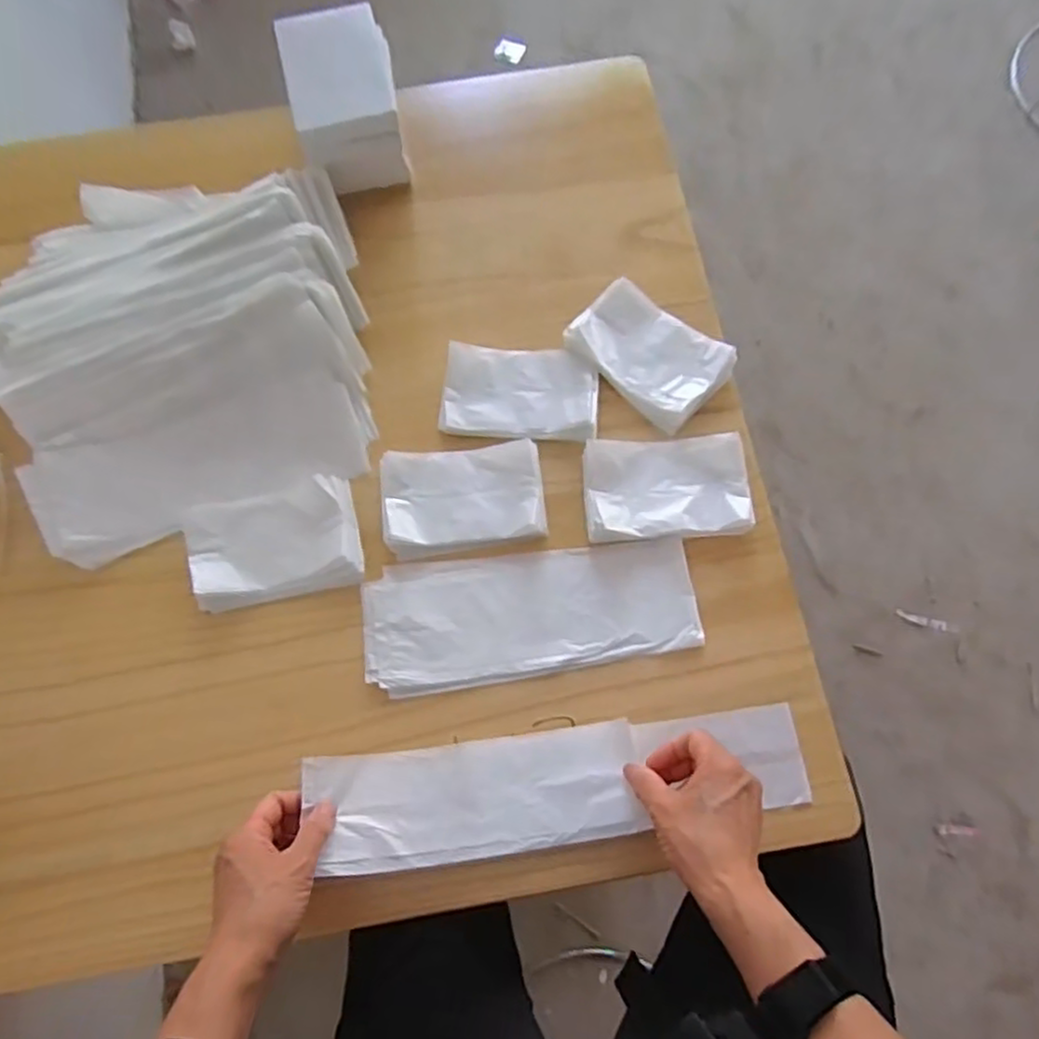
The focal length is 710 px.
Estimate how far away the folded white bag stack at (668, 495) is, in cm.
58.5
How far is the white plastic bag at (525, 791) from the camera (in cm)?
51.1
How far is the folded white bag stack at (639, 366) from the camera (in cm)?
61.3
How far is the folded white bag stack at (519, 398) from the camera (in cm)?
61.2
